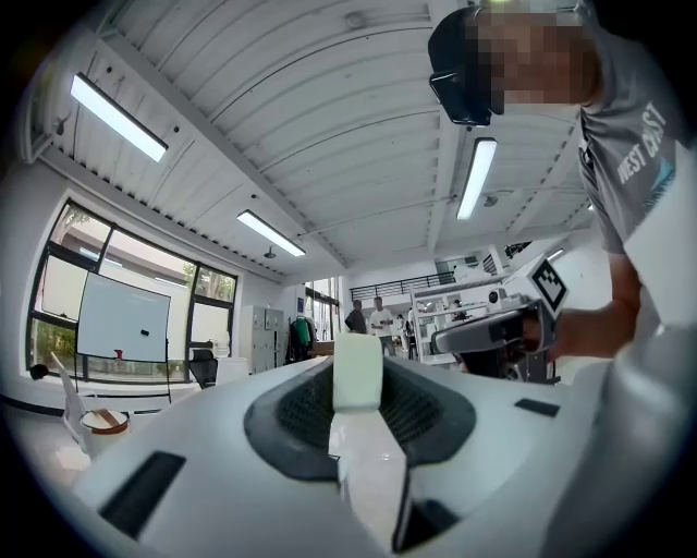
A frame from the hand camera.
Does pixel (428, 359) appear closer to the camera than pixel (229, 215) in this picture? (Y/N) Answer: N
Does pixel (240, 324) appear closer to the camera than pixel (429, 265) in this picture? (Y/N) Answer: Y
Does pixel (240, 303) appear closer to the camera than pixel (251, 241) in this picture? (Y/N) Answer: N
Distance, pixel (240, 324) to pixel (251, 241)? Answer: 1.68 m
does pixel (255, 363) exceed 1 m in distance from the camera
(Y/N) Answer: Y
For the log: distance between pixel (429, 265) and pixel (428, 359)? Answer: 5.97 m
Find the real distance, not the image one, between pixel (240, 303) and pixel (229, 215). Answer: 1.97 m
